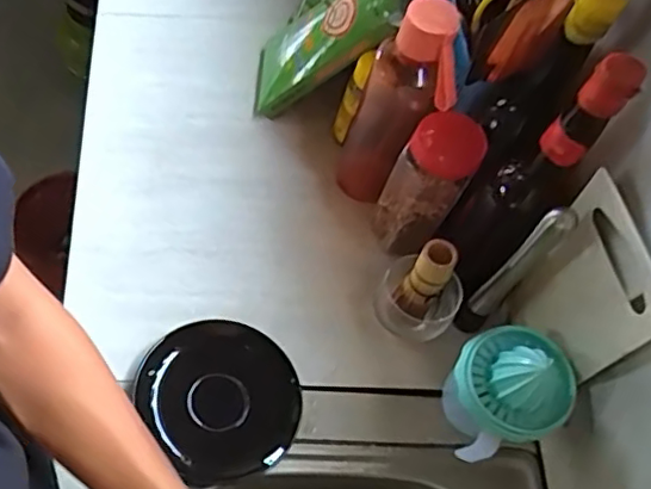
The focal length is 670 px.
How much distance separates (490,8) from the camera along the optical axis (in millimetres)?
672

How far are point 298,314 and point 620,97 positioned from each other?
335 mm

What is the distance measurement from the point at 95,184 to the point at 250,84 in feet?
0.790

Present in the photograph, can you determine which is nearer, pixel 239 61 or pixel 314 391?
pixel 314 391

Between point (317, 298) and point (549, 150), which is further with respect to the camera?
point (317, 298)

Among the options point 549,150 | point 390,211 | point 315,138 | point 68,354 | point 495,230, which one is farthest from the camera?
point 315,138

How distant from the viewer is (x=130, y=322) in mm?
666

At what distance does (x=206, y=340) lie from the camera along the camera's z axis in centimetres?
63.7

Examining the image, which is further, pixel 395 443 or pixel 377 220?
pixel 377 220

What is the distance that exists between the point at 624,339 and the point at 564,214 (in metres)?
0.106

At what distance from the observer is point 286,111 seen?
0.819 m

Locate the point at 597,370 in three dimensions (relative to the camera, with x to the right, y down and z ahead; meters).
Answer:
(0.221, 0.107, 0.603)

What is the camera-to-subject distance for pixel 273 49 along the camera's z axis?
0.858m

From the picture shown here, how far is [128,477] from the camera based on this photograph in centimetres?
41.4

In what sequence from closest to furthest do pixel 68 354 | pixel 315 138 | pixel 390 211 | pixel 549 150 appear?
pixel 68 354, pixel 549 150, pixel 390 211, pixel 315 138

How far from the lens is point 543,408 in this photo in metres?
0.595

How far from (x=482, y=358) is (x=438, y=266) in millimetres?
89

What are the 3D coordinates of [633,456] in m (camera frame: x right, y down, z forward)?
(0.236, 0.169, 0.569)

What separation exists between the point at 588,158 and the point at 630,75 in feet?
0.238

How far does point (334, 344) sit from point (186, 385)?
15.7 centimetres

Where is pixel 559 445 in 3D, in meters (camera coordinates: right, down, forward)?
(0.208, 0.186, 0.649)

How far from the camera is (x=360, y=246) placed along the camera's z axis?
0.748 metres

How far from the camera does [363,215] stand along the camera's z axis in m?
0.768
